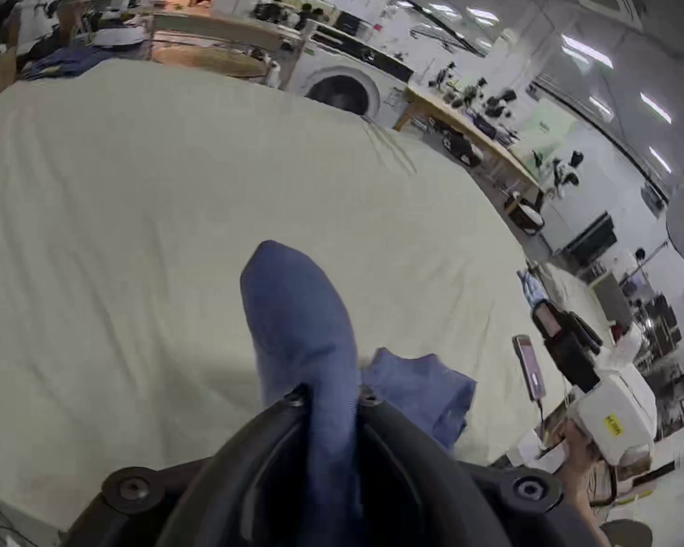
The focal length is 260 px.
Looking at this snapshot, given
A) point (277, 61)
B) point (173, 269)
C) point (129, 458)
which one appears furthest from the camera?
point (277, 61)

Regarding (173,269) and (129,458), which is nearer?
(129,458)

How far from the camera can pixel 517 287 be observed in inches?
27.67

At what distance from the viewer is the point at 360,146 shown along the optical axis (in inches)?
28.28

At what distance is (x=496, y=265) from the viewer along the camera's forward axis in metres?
0.698

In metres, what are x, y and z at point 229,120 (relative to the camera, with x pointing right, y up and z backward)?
(-0.256, 0.353, -0.506)

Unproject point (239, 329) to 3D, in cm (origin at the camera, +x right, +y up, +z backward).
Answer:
(-11.1, -6.2, -27.2)

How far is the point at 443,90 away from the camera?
522.2cm

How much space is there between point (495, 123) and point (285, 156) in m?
4.475

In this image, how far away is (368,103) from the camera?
125.9cm

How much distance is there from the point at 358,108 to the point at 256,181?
1173 mm

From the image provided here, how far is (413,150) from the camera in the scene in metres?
0.934

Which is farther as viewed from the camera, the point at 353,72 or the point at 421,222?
the point at 353,72

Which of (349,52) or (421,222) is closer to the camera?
(421,222)

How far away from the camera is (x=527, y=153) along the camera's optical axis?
3793mm

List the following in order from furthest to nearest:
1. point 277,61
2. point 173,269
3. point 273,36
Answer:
point 277,61
point 273,36
point 173,269

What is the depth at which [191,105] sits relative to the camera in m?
0.478

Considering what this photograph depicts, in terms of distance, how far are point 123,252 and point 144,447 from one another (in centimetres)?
21.6

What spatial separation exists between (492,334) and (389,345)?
0.290 m

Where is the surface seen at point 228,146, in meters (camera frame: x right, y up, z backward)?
(-0.218, 0.246, -0.444)

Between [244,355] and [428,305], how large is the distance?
31.6 centimetres

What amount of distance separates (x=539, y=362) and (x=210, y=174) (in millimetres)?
836

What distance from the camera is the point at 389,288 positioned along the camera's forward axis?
424 millimetres
